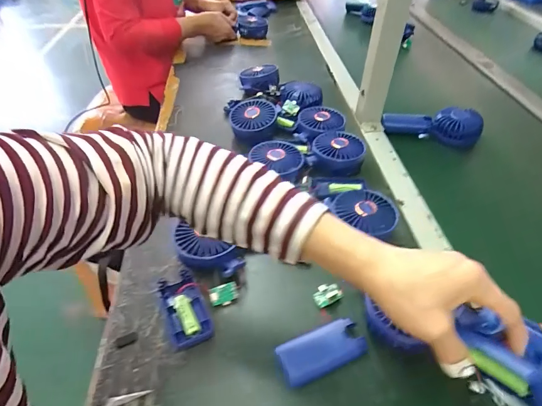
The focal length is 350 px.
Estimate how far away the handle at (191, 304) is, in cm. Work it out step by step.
Endpoints: (182, 267), (208, 339)
Real size ≈ 9.0 cm
Size in the image = √((208 - 182)² + (339 - 267)²) = 77 px
Depth = focal length · real size / size in the image = 350 · 9.0 / 77 = 40.9 cm
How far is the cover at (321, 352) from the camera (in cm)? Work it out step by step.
Endpoints: (283, 373), (363, 337)
Real size ≈ 9.4 cm
Size in the image = √((363 - 283)² + (373 - 337)²) = 88 px
Depth = focal length · real size / size in the image = 350 · 9.4 / 88 = 37.4 cm
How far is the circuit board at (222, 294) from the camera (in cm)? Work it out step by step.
Endpoints: (209, 299), (238, 290)
Real size ≈ 3.6 cm
Size in the image = √((238 - 209)² + (299 - 290)²) = 30 px
Depth = focal length · real size / size in the image = 350 · 3.6 / 30 = 42.0 cm
